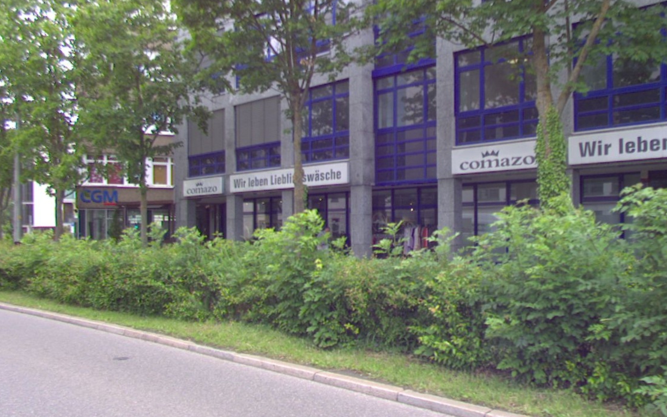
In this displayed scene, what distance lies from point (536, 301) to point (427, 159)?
1412 cm

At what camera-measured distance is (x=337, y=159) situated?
2154 centimetres

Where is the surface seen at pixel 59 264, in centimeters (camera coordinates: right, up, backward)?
(-560, -112, -1289)

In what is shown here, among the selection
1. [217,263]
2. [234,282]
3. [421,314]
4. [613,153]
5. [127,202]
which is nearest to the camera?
[421,314]

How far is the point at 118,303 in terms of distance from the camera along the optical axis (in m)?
11.5

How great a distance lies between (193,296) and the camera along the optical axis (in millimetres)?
9803

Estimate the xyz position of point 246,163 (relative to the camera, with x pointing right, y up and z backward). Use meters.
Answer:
(-3.57, 1.82, -25.51)

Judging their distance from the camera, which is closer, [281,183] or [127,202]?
[281,183]

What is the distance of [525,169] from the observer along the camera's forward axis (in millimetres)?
15848

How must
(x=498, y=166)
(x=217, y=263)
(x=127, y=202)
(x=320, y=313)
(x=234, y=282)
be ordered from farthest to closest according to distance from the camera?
(x=127, y=202), (x=498, y=166), (x=217, y=263), (x=234, y=282), (x=320, y=313)

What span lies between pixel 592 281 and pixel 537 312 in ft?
2.17

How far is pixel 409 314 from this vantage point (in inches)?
274

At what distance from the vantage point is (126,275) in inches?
422

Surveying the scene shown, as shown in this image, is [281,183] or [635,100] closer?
[635,100]

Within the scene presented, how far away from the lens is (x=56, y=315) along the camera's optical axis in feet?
38.4

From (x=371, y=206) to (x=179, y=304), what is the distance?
1165cm

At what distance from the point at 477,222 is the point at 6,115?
26005 millimetres

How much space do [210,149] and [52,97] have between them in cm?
798

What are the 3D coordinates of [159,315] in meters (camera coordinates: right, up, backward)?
(-2.93, -1.77, -10.46)

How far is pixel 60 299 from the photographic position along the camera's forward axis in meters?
13.0

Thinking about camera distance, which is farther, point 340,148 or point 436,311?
point 340,148

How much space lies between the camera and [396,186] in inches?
794

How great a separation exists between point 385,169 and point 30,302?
446 inches
